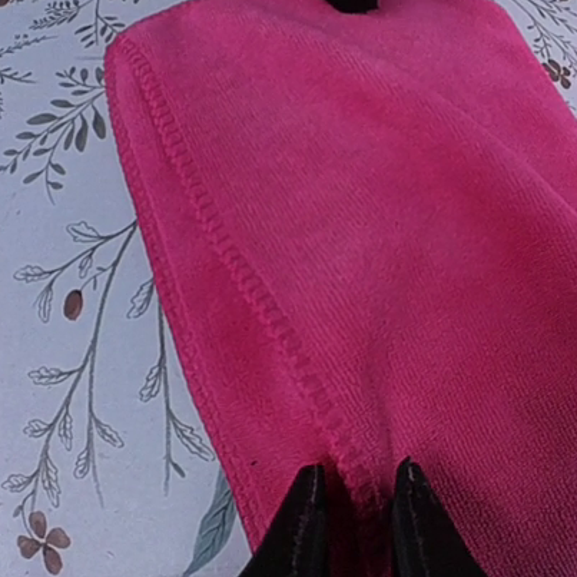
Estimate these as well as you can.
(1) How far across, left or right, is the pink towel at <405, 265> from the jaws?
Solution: right by 1.2 cm
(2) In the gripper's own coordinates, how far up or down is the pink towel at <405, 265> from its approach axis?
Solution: up by 2.9 cm
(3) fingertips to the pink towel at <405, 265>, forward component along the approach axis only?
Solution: 4.2 cm
